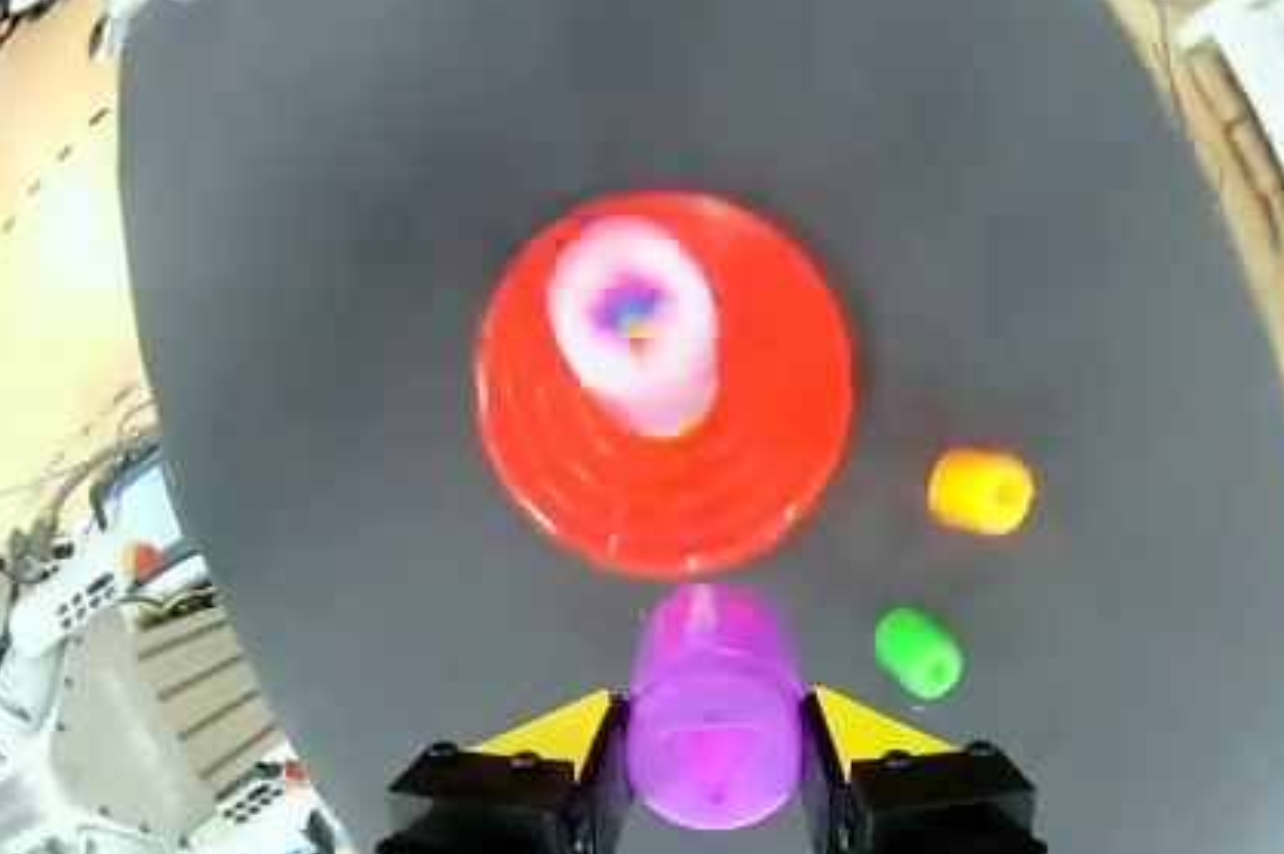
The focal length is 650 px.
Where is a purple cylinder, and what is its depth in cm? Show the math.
Pixel: (717, 708)
Opposite edges: (631, 708), (800, 708)
Size in pixels = 800 - 631 = 169 px
True size ≈ 2.9 cm
Distance from the camera = focal length * true size / size in pixels = 650 * 2.9 / 169 = 11.2 cm
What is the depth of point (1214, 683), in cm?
32.4
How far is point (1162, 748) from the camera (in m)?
0.33
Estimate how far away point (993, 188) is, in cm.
29.8
